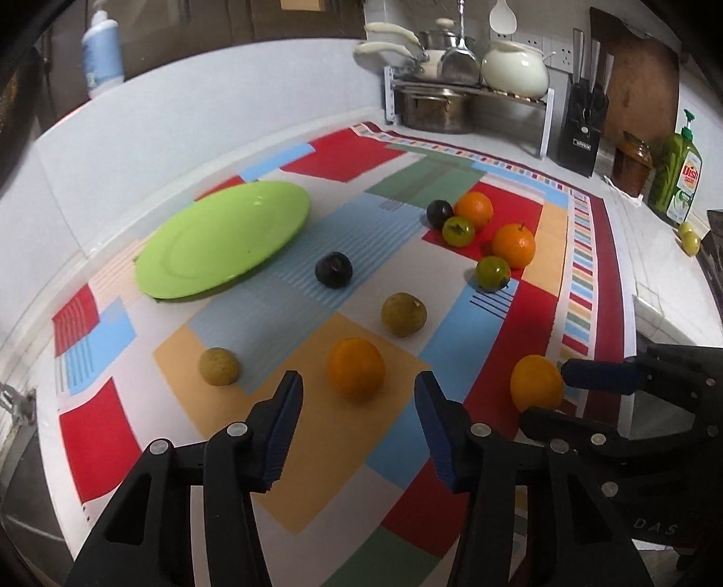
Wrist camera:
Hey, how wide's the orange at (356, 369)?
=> About 3.4 cm.
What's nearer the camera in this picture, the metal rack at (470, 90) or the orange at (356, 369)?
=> The orange is closer.
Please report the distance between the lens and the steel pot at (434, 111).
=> Depth: 49.7 cm.
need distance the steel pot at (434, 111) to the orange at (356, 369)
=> I'd say 61.8 cm.
